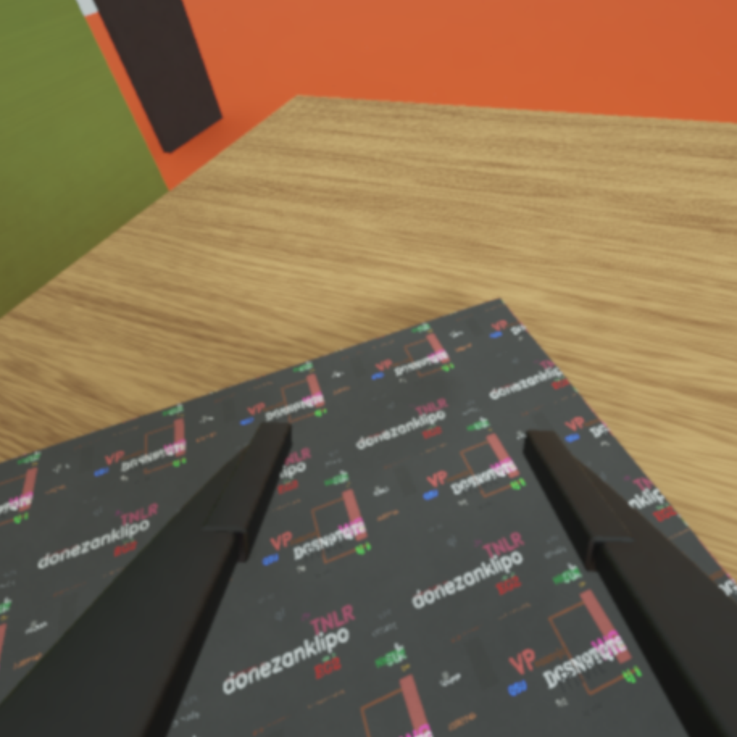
Viewed through the wrist-mounted camera, the box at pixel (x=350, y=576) is displaced vertically from the gripper's boresight by 4 centimetres down.
The spot at pixel (x=713, y=247) is located 22 centimetres from the end effector's fingertips.
Measured against the claw, the box lies left.
